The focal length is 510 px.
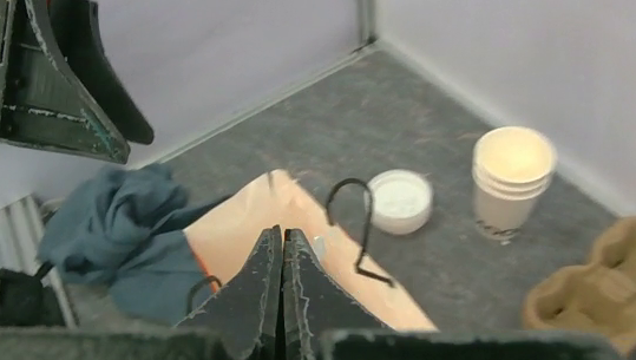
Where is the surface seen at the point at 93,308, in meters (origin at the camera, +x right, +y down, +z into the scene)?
(-0.322, 0.184, 0.711)

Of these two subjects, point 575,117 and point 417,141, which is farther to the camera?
point 417,141

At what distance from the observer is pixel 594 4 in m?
0.634

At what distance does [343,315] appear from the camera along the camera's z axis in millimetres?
84

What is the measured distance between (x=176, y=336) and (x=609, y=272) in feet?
2.172

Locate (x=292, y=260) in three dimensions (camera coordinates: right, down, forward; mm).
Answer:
(-6, 18, 115)

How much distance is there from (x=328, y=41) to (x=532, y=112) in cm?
42.9

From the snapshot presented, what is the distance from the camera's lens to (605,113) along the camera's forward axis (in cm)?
69.8

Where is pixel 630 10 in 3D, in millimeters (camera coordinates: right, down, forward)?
(357, -195, 601)

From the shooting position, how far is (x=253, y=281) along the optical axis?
0.100m

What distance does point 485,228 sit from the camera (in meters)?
0.713

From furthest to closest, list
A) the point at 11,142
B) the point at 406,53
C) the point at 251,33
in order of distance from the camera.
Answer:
the point at 406,53 > the point at 251,33 > the point at 11,142

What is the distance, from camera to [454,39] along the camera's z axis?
0.873 metres

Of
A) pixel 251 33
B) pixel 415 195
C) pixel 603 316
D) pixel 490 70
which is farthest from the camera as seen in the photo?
pixel 251 33

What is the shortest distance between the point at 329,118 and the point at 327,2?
243mm

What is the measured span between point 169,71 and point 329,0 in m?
0.337

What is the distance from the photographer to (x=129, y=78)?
2.771 feet

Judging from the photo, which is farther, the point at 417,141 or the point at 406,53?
the point at 406,53

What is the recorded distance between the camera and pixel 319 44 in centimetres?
103.6

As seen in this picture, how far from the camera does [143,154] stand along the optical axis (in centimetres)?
90.4

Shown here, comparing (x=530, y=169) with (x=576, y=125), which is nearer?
(x=530, y=169)

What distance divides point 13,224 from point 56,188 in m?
0.097

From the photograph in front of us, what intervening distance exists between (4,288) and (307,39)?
68.9 centimetres
